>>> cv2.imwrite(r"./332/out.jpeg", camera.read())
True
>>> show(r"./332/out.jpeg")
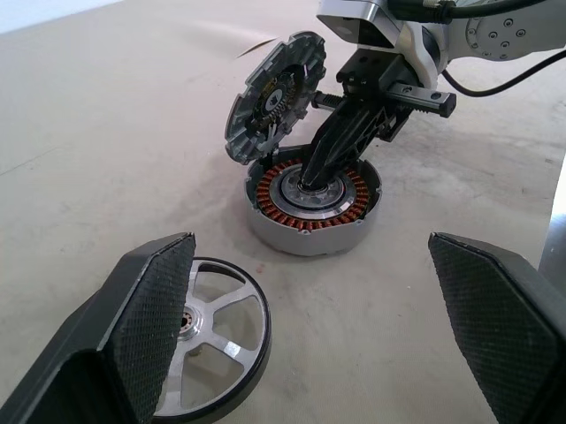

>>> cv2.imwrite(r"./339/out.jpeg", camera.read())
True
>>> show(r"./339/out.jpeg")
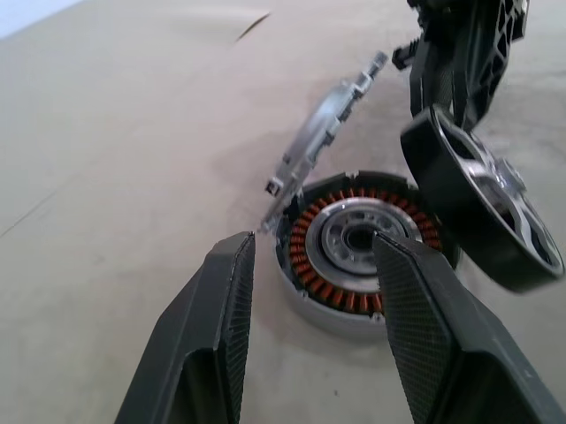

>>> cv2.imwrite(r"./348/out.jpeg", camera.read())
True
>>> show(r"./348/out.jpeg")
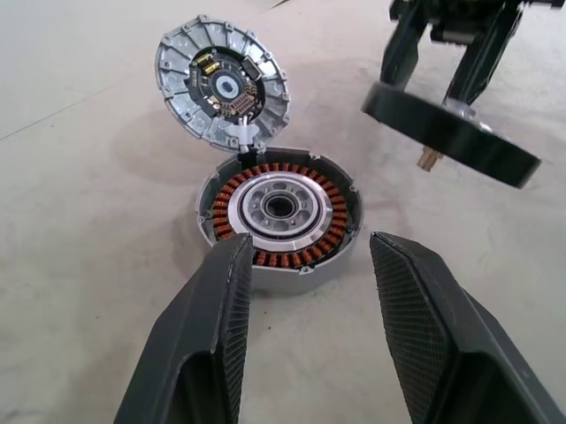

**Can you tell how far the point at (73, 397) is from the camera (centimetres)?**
15.5 cm

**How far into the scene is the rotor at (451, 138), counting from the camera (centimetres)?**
14.8 cm

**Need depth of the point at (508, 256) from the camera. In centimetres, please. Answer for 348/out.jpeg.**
21.6 cm

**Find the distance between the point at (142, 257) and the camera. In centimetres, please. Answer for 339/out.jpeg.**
21.8 cm

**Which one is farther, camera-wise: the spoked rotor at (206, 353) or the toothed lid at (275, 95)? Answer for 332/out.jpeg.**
The toothed lid

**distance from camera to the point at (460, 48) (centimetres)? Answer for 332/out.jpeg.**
26.7 cm

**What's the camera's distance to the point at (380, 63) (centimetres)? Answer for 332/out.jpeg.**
22.9 cm

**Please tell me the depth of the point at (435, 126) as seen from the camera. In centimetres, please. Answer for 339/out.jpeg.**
11.4 cm

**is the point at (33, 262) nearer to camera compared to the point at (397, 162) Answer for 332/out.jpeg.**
Yes

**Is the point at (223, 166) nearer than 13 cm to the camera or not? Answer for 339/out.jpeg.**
No

